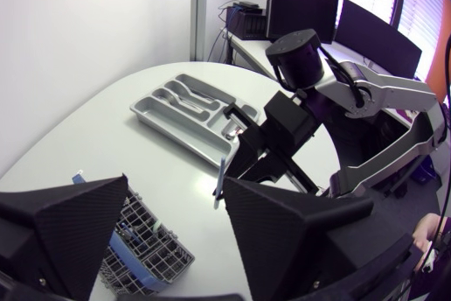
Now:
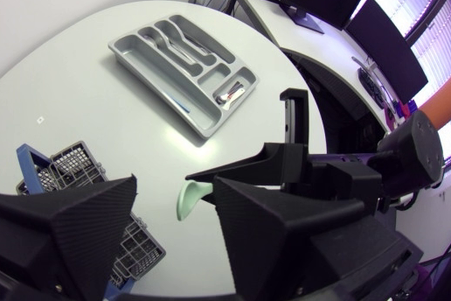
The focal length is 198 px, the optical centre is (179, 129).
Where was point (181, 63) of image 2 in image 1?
[191, 113]
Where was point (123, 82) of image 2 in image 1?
[147, 136]
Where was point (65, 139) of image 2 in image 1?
hidden
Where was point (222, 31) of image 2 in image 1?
[222, 79]
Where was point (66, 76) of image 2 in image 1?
[99, 136]
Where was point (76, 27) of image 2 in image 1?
[99, 96]
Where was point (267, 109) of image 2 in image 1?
hidden
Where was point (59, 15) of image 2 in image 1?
[83, 87]
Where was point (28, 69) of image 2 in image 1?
[63, 133]
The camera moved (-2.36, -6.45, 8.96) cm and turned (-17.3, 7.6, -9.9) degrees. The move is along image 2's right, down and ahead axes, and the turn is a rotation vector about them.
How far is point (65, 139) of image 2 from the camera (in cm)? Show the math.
Match in image 1: hidden, so can't triangulate
Estimated depth ≈ 39.9 cm
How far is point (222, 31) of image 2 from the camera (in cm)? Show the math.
Match in image 1: (222, 79)
Lens distortion: too large to triangulate
Estimated depth ≈ 68.5 cm
